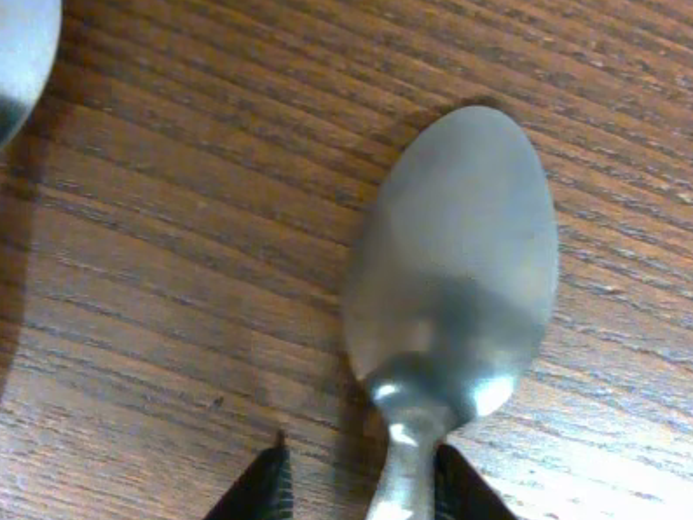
estimated depth of pixel 501,116 - 8.0 centimeters
pixel 418,295 distance to camera - 8.2 centimeters
depth reading for pixel 325,135 - 8.3 centimeters
pixel 191,217 depth value - 8.6 centimeters
